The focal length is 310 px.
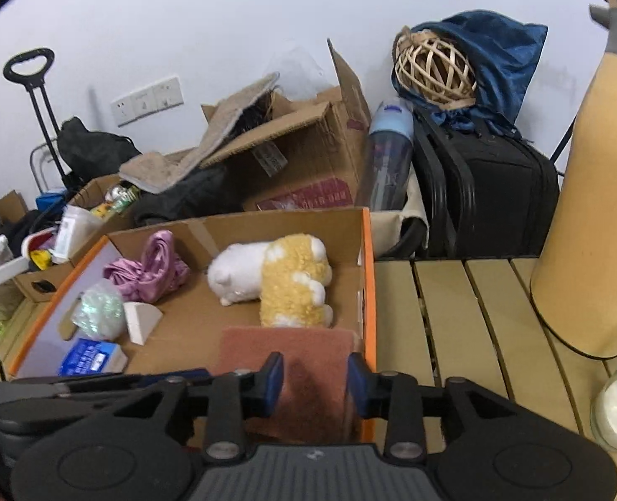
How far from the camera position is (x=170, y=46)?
2.199 ft

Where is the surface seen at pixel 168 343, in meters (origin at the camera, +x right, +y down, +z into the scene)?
(-0.140, 0.088, 0.276)

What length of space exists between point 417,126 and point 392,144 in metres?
0.075

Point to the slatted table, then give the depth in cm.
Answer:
(462, 319), 25.0 cm

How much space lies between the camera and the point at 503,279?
11.01 inches

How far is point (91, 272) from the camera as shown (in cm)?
31.2

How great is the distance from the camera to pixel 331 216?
29.6cm

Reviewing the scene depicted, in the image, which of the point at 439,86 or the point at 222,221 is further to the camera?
the point at 439,86

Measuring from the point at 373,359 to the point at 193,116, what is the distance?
875 mm

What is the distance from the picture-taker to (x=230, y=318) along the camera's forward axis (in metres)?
0.291

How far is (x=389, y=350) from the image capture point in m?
0.239

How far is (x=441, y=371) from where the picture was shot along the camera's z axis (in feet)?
0.700

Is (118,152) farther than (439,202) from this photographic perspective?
Yes

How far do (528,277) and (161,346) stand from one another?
1.275 feet

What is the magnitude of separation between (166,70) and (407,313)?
0.883 m

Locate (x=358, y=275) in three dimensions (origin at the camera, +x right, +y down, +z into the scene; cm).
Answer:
(5.0, 2.5, 31.2)

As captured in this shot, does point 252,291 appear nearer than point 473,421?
No

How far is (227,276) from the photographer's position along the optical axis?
27.8 cm
